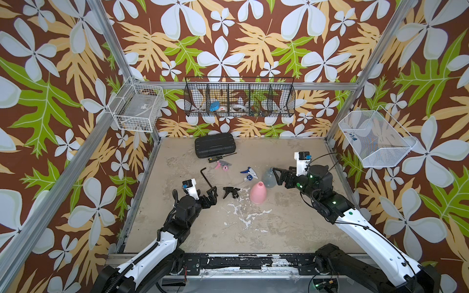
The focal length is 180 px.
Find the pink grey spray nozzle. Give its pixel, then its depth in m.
(225, 165), 1.069 m
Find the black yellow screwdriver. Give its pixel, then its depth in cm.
(214, 159), 109.7 cm
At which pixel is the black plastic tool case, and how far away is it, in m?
(217, 144), 1.114 m
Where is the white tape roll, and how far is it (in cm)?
(239, 107), 100.5 cm
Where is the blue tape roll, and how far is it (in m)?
(213, 105), 0.989 m
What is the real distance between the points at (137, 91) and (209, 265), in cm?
92.5
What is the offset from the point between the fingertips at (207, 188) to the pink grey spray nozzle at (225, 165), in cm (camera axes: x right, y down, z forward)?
7.1, -9.9, 22.5
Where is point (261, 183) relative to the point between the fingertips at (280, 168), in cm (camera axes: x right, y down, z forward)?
-6.8, 8.1, 9.4
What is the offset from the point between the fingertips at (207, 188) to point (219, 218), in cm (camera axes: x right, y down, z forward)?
5.1, 16.3, 6.0
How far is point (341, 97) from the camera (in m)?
1.031
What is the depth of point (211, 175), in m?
1.044
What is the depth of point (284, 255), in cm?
78.8
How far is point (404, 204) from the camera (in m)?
0.711
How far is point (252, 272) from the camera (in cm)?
74.6
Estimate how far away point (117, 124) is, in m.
0.795
